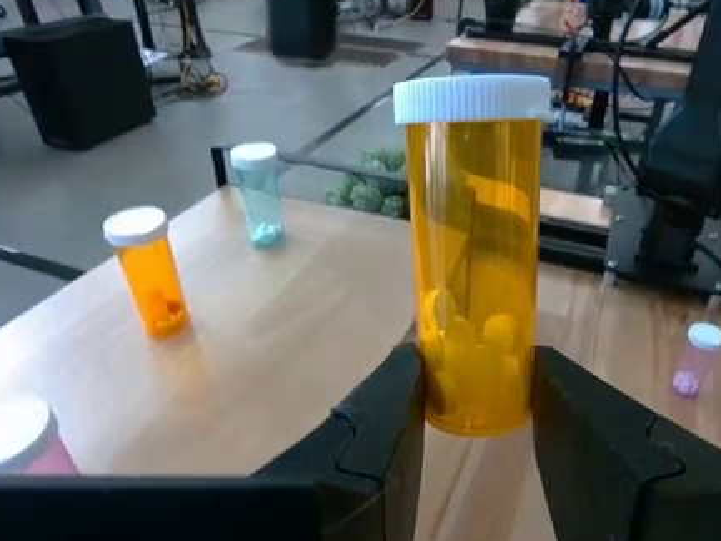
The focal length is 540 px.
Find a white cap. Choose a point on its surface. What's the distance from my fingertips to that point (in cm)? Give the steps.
Where the fingertips would meet: pixel (486, 373), depth ≈ 11.0 cm
White cap: pixel (473, 99), depth ≈ 8.3 cm
Ahead = object depth − fingertip depth = 8.3 − 11.0 = -2.7 cm
Right of the fingertips ≈ -0.4 cm
Down from the fingertips ≈ -4.7 cm
Straight-line distance = √(ahead² + right² + down²) = √((-2.7)² + (-0.4)² + (-4.7)²) = 5.4 cm
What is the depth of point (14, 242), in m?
2.154
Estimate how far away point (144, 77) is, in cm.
315.4
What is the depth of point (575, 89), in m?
1.512
